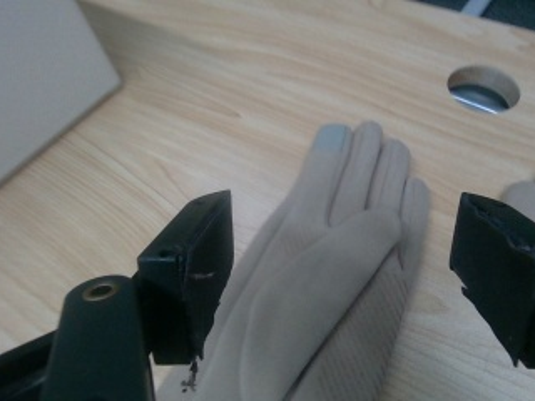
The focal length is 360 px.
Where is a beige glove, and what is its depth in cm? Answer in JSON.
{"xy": [301, 338], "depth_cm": 16.2}
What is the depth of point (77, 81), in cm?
23.9
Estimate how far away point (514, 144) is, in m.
0.23
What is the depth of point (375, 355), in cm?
15.4
